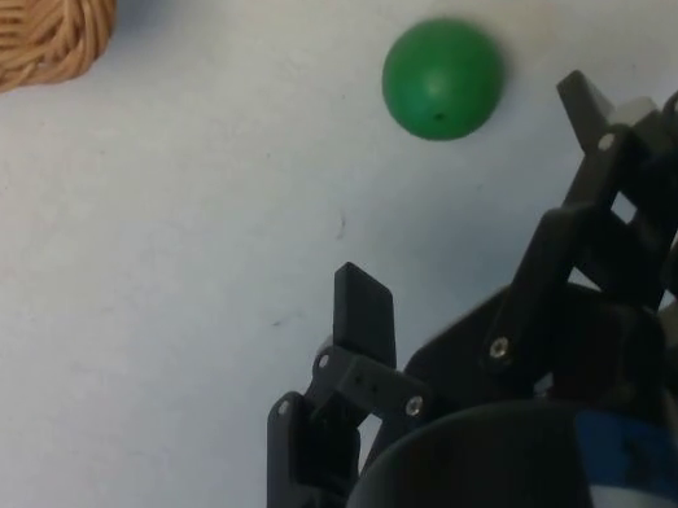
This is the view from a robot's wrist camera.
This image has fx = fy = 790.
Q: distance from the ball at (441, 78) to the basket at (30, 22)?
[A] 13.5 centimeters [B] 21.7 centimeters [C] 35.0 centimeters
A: [A] 13.5 centimeters
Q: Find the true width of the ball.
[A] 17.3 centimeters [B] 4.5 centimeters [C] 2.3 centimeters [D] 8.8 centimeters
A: [B] 4.5 centimeters
